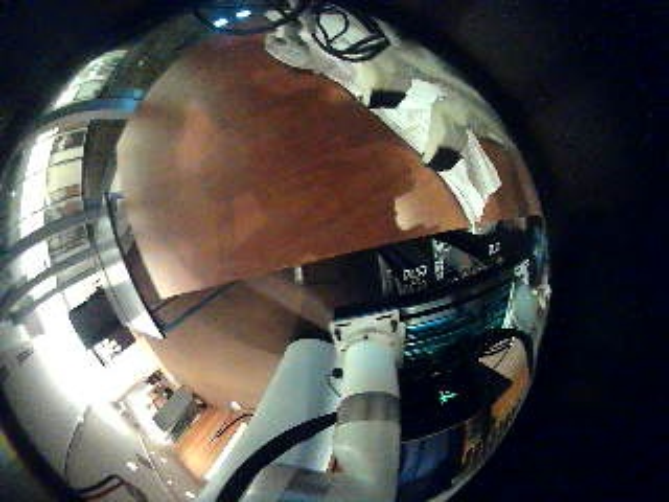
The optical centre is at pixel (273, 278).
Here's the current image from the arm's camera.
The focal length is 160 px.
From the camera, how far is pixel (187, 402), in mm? 3758 mm or so.
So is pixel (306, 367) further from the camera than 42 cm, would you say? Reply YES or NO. YES
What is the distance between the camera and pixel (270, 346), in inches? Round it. Roughly 58 in from the viewpoint.
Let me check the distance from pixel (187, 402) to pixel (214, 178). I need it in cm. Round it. About 607 cm.
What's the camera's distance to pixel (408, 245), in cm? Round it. The camera is 47 cm from pixel (408, 245).
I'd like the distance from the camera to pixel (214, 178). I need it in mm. 211 mm from the camera.
